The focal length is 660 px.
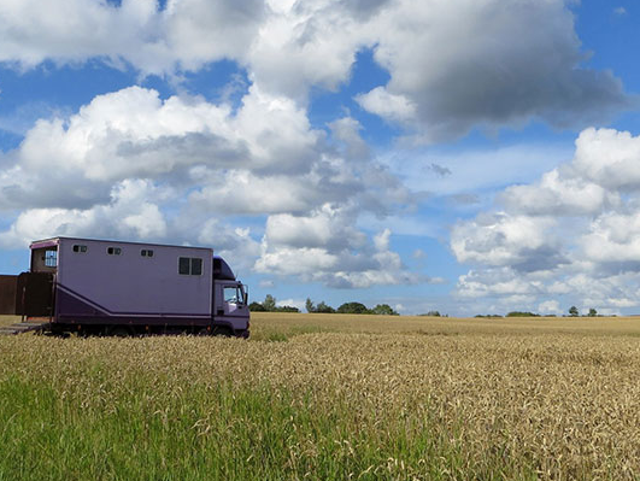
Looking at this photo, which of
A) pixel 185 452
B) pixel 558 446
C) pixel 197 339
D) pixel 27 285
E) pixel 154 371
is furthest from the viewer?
pixel 27 285

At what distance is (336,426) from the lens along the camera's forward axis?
24.9ft

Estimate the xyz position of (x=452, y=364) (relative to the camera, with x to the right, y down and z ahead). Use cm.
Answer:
(269, 253, 1379)

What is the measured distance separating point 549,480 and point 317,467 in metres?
2.10

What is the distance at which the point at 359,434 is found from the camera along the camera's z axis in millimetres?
7174

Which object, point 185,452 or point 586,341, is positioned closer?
point 185,452

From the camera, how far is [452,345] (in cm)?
2698

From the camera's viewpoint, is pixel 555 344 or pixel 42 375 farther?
pixel 555 344

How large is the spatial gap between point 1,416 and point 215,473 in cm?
443

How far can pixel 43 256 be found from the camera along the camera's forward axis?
29.1m

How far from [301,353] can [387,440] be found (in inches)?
346

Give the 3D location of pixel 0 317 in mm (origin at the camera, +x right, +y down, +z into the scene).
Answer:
(-29783, 7232, 60174)

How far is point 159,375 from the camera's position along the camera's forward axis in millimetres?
11330

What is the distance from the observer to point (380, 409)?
8064mm

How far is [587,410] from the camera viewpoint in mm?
8515

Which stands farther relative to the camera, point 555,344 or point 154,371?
point 555,344

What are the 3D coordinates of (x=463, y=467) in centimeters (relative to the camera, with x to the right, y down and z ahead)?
(130, 207, 624)

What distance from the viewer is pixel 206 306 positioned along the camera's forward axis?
3111cm

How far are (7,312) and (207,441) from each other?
950 inches

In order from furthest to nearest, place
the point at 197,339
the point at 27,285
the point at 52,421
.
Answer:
the point at 27,285 → the point at 197,339 → the point at 52,421

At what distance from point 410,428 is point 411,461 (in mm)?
600

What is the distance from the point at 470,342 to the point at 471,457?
2309cm

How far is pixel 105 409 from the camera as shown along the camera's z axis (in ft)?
31.0
